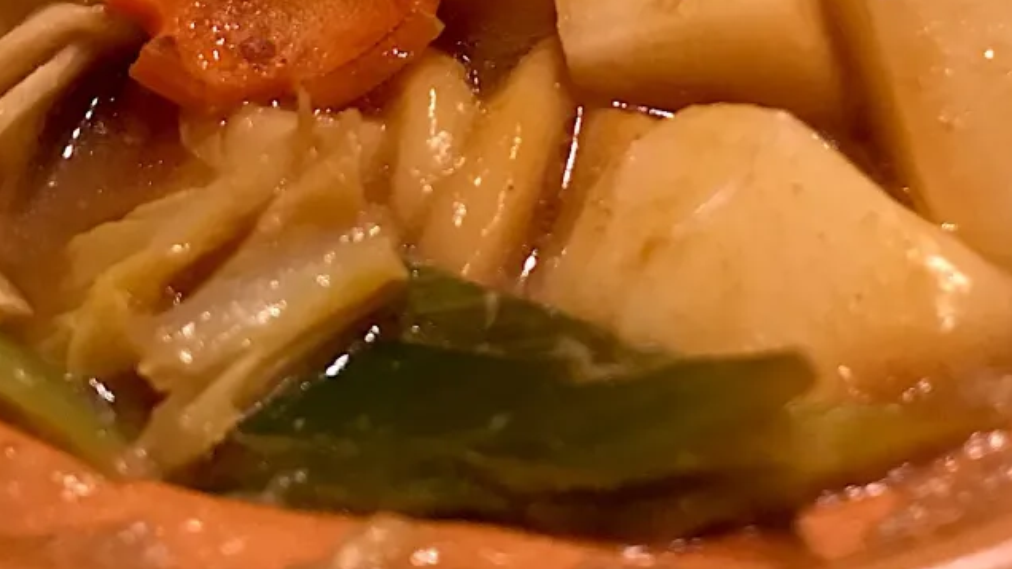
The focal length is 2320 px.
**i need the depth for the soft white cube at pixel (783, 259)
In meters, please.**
Its depth is about 0.212 meters.

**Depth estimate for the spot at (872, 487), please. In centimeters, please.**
20.2 centimeters, roughly.

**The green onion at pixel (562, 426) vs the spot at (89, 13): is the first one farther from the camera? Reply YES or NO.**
NO

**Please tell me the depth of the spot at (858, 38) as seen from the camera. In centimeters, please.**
Depth: 23.1 centimeters.

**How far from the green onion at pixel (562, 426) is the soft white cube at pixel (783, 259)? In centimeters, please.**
About 2.6 centimeters, straight-line.

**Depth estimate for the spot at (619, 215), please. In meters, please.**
The camera is 0.220 meters from the spot at (619, 215).

